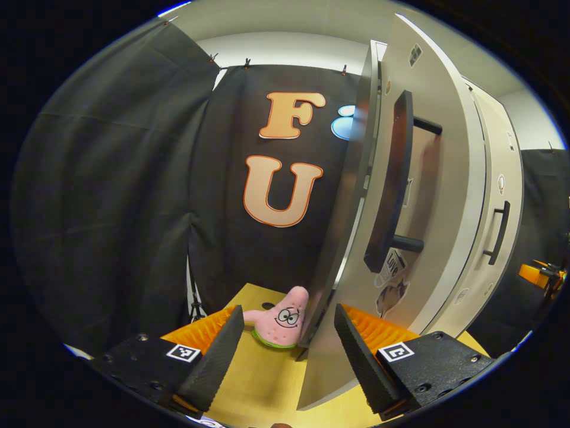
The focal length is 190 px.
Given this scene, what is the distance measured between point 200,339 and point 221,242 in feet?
2.70

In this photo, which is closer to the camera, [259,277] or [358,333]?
[358,333]

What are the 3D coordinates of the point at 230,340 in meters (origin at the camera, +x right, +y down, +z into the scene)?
(-0.038, 0.098, 0.099)

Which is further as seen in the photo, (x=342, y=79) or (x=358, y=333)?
(x=342, y=79)

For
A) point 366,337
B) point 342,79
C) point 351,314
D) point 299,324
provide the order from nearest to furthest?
1. point 366,337
2. point 351,314
3. point 299,324
4. point 342,79

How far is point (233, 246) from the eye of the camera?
0.84 m

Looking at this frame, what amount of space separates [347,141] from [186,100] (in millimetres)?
726

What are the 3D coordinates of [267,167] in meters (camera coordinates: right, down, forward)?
(-0.074, -0.220, 0.774)

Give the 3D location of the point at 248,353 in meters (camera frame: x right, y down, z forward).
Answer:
(-0.103, 0.422, 0.370)

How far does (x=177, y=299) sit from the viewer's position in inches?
28.88

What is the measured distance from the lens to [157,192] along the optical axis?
59.5cm

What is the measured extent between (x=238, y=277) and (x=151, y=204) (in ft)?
1.81

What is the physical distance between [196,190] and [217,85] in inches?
27.00

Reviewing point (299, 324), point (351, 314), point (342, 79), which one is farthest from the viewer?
point (342, 79)

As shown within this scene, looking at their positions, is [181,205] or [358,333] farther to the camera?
[181,205]

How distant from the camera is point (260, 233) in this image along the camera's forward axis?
0.81m

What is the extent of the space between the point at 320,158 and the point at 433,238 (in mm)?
677

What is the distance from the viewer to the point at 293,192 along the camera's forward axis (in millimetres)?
759

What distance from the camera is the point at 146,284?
56.3 centimetres

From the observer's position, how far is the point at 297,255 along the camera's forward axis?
78.6 centimetres

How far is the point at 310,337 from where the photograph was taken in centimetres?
34.3

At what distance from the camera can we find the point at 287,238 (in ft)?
2.58

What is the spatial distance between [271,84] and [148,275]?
1.15 metres
